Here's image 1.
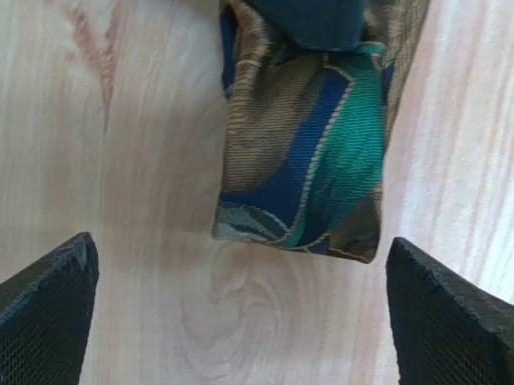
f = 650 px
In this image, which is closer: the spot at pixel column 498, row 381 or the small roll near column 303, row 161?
spot at pixel column 498, row 381
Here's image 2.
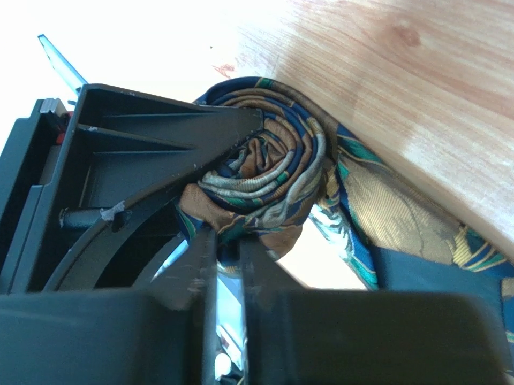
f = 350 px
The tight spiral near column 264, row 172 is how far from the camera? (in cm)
14.4
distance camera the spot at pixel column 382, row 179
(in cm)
14.3
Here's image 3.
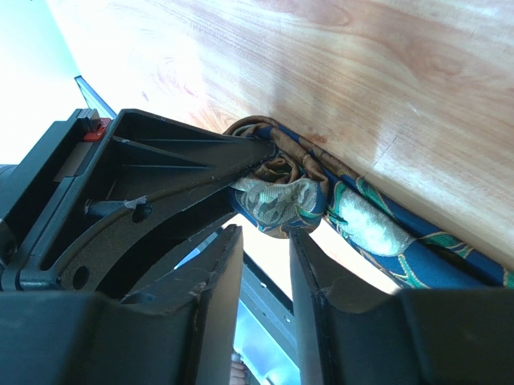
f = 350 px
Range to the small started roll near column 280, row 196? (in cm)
16.2
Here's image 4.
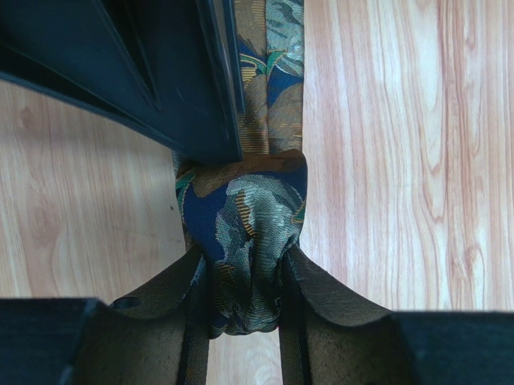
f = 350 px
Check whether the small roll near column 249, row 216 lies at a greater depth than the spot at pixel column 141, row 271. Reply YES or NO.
NO
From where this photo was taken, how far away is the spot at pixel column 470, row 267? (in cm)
17.9
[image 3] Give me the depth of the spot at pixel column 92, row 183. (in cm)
14.3
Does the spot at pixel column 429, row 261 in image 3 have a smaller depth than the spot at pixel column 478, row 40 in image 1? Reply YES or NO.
YES
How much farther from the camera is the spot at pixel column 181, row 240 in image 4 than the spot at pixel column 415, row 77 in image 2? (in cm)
5.2
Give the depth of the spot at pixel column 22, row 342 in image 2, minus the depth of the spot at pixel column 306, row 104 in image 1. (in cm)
-9.8
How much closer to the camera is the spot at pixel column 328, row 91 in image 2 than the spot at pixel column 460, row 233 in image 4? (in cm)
3.3
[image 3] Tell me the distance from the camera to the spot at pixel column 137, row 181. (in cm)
16.3
